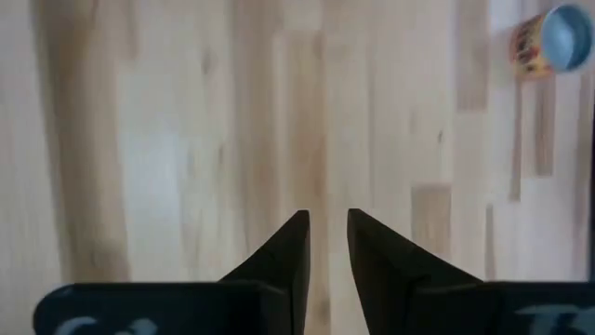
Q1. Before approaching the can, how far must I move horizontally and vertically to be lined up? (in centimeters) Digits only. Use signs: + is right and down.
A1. (23.3, -7.8)

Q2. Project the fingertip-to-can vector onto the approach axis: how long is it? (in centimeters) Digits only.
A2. 21.9

